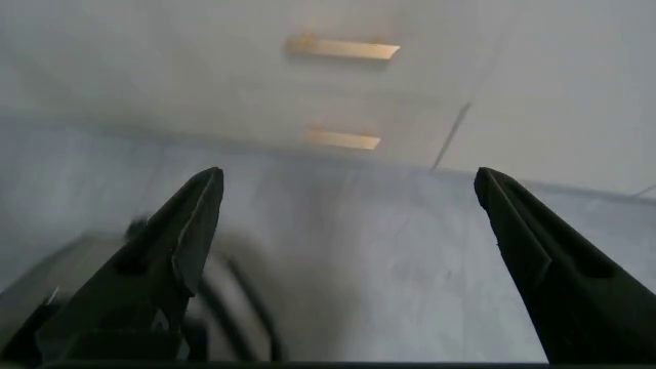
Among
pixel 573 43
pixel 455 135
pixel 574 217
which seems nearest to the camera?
pixel 573 43

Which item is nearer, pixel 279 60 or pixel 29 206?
pixel 279 60

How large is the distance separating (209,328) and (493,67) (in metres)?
0.692

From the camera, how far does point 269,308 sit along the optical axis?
706mm

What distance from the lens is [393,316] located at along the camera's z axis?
69.7 cm

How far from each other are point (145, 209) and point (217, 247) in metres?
0.217

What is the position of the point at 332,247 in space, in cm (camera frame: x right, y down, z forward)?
(1.4, 14.6, 75.5)

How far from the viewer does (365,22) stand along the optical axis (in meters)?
0.414

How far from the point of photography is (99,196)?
0.825 metres

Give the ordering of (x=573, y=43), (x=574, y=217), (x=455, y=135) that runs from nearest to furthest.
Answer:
(x=573, y=43) < (x=455, y=135) < (x=574, y=217)

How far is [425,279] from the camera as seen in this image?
28.78 inches

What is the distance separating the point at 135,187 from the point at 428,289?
73.8 centimetres

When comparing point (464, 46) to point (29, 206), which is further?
point (29, 206)

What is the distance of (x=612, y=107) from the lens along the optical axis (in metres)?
0.474

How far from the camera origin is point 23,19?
0.518 m

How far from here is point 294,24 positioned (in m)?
0.435

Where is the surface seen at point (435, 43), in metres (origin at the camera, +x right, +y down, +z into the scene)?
(0.138, -0.176, 0.425)

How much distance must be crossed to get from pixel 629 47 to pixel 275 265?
26.45 inches

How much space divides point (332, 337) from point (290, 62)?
53.2 centimetres

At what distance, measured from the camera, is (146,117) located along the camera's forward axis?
713mm

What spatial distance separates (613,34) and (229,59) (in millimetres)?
492

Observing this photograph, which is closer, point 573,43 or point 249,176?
point 573,43

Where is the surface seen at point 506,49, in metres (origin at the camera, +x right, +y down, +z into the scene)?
(0.224, -0.165, 0.416)
